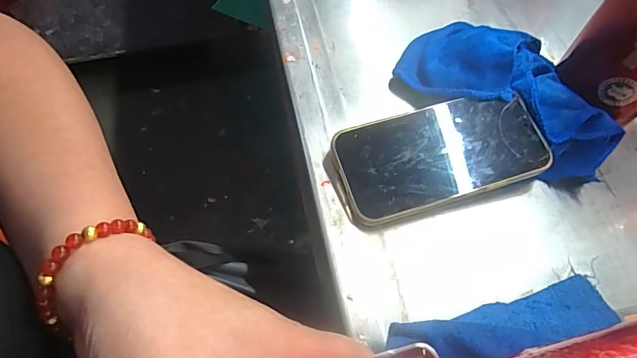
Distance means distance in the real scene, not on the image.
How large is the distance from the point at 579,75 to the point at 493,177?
119mm

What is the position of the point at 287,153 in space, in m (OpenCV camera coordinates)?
(-0.083, -0.068, 1.138)

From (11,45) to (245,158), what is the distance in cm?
91.8

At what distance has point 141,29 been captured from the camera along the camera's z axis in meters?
1.19

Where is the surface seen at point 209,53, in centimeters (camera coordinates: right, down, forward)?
(-30.4, -35.0, 119.4)

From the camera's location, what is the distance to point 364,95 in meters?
0.38

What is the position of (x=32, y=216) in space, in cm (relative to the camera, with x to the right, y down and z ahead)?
(-12.3, 1.6, 18.4)

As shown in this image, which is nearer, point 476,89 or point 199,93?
point 476,89

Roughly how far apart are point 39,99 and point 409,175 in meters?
0.24

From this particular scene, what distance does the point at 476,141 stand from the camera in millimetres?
327

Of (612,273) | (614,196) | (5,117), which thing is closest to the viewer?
(5,117)

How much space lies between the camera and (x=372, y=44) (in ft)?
1.33

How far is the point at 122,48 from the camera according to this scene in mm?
1158

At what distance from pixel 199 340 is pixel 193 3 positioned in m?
1.24

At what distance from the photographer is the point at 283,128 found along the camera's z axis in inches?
45.31

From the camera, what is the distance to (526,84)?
34.0 centimetres

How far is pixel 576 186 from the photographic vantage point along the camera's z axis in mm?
338

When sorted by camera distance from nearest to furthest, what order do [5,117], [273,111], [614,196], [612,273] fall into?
[5,117], [612,273], [614,196], [273,111]

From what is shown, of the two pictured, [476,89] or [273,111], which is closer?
[476,89]

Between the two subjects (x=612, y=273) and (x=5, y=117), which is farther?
(x=612, y=273)

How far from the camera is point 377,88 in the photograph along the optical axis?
1.266 feet

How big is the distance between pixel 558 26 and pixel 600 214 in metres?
0.22

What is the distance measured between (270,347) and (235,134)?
1061 millimetres
